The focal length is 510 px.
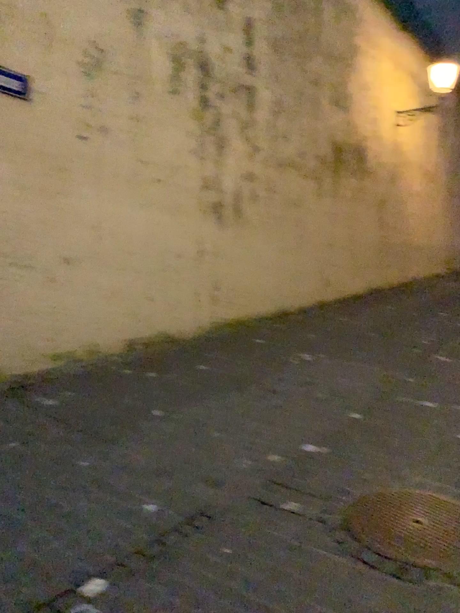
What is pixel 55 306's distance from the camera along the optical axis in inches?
187

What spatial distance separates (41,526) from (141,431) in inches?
48.7

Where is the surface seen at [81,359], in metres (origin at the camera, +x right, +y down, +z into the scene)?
(-1.43, 0.57, 4.94)

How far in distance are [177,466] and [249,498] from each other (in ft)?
1.78

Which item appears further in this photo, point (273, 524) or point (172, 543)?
point (273, 524)

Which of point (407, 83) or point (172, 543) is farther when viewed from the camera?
point (407, 83)

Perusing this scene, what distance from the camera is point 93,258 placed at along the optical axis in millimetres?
4938

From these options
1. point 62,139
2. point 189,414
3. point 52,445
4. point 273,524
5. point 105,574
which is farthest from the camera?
point 62,139

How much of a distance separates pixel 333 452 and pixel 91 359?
8.52 ft

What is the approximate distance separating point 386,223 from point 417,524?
6.95 ft

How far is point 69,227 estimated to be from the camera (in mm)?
4777

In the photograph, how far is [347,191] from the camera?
4504 millimetres

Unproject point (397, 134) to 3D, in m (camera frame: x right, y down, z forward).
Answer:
(1.34, -1.32, 4.06)

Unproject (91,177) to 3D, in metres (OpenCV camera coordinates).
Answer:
(-1.32, -1.17, 4.88)

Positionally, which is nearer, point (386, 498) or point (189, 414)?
point (386, 498)

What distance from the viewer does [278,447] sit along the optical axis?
11.5ft

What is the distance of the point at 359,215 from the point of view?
4.32 m

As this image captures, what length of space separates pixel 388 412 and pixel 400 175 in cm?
191

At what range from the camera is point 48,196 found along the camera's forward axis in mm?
4633

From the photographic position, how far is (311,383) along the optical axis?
15.8ft

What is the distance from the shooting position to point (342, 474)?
313cm

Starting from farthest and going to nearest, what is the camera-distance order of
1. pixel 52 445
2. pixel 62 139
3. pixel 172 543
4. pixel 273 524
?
pixel 62 139, pixel 52 445, pixel 273 524, pixel 172 543

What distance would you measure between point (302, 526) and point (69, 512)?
3.85ft
